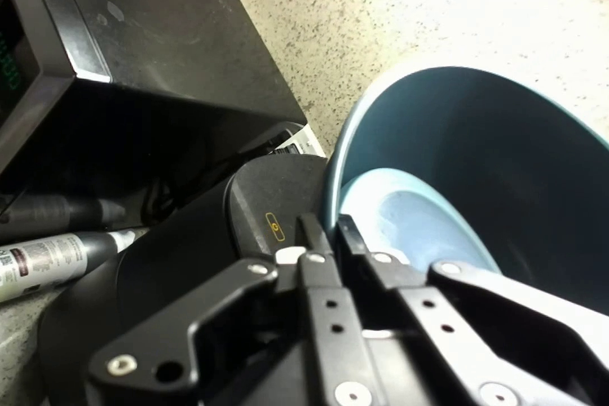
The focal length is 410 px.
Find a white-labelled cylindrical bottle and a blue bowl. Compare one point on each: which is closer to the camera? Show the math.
White-labelled cylindrical bottle: at (36, 267), depth ~ 40.8 cm
Blue bowl: at (487, 152), depth ~ 23.5 cm
Compare the depths: 23.5 < 40.8
Closer: blue bowl
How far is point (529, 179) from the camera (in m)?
0.230
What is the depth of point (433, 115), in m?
0.225
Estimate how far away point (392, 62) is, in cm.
48.4
